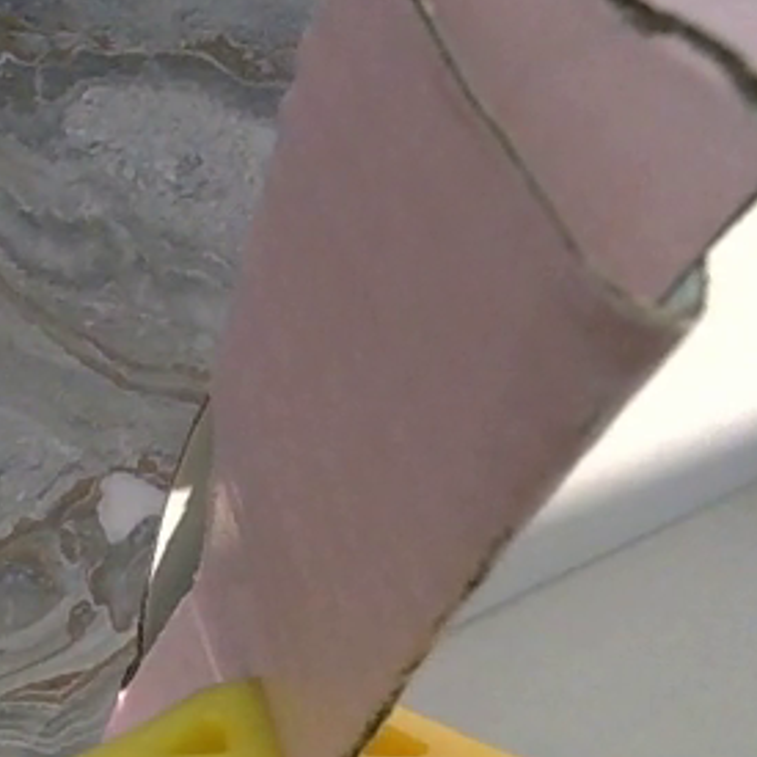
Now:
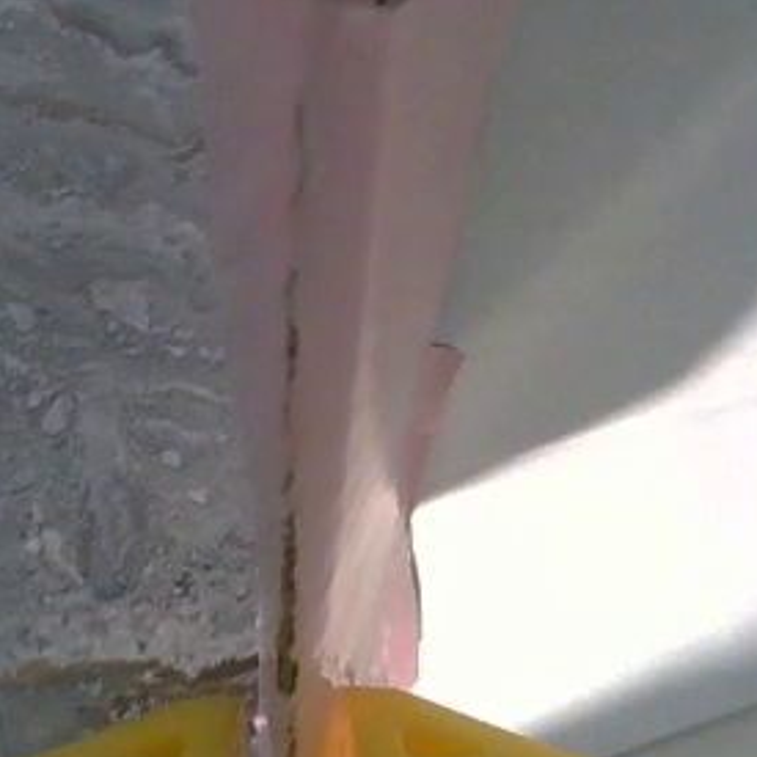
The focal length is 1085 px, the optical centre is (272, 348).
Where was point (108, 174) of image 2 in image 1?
out of view
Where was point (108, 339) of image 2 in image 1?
out of view
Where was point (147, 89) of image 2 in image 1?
out of view
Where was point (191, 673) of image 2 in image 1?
out of view
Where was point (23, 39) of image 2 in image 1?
out of view
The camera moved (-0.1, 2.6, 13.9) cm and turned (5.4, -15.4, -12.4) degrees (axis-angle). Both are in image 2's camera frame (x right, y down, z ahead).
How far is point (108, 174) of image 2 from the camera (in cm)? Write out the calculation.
Same point in image 1: out of view, so can't triangulate
Depth by eye: about 17.6 cm
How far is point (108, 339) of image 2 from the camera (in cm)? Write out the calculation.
Same point in image 1: out of view, so can't triangulate
Depth by eye: about 16.7 cm
